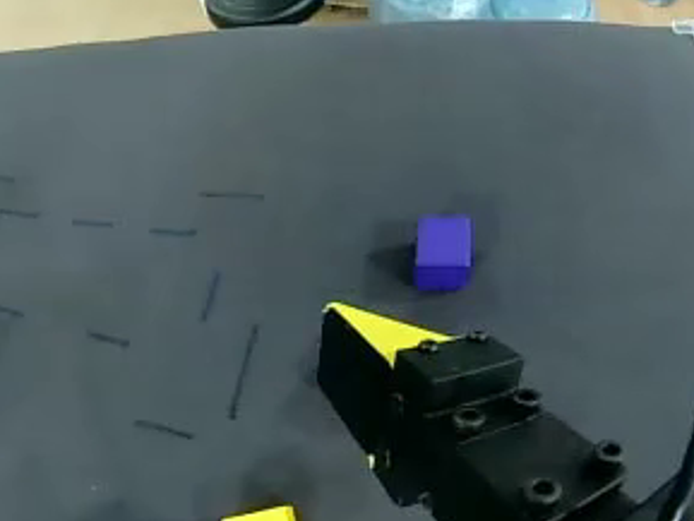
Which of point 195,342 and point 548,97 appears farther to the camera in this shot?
point 548,97

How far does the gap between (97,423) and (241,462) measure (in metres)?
0.090

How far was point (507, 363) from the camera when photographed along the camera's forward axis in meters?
0.084

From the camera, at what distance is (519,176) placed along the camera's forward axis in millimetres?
324

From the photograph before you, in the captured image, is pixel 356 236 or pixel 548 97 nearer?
pixel 356 236

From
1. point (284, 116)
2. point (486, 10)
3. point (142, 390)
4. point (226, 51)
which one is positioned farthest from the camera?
point (486, 10)

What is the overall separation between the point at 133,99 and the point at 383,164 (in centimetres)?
22.6

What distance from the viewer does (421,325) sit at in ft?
0.944

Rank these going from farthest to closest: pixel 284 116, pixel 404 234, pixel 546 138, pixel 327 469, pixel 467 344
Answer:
pixel 284 116 → pixel 546 138 → pixel 404 234 → pixel 327 469 → pixel 467 344

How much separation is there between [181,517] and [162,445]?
0.045 m

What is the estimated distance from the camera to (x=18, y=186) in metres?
0.359

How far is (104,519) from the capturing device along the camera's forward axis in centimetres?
23.9

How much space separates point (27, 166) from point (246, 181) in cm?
20.4

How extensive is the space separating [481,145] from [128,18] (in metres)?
1.829

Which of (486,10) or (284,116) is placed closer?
(284,116)

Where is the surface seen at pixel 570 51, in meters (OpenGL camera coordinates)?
(0.198, 0.149, -0.370)

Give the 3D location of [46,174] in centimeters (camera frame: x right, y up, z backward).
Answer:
(-24.6, 6.6, -36.3)

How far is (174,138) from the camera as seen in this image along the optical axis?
0.369 metres

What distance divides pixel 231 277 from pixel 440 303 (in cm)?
12.8

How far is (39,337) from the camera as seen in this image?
0.966ft

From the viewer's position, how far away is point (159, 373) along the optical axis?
0.282 meters

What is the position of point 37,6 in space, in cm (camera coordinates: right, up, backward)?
(-140.8, 118.2, -182.8)

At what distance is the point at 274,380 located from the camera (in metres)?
0.278
